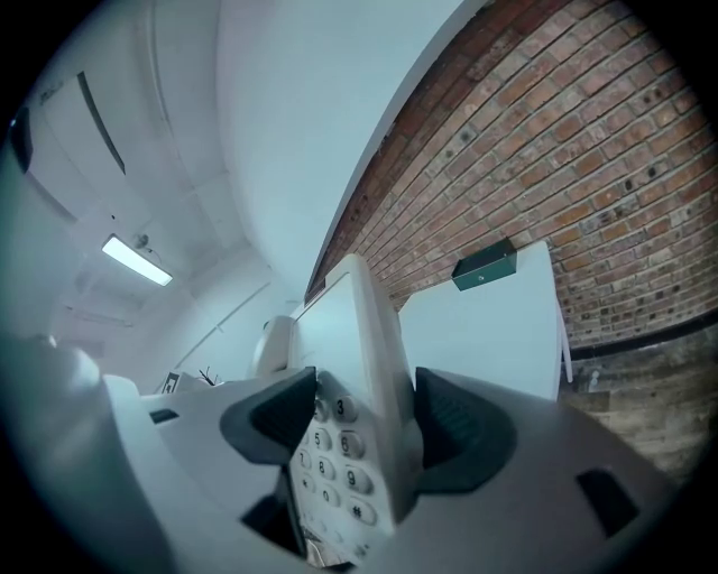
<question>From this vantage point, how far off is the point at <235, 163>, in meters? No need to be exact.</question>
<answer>approximately 1.3 meters</answer>
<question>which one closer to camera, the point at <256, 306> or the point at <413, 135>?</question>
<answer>the point at <413, 135></answer>
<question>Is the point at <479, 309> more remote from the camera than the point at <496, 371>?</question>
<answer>yes</answer>
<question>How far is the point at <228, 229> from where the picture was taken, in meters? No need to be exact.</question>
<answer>approximately 2.6 meters</answer>
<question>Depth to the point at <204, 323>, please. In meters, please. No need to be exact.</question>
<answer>approximately 2.7 meters</answer>
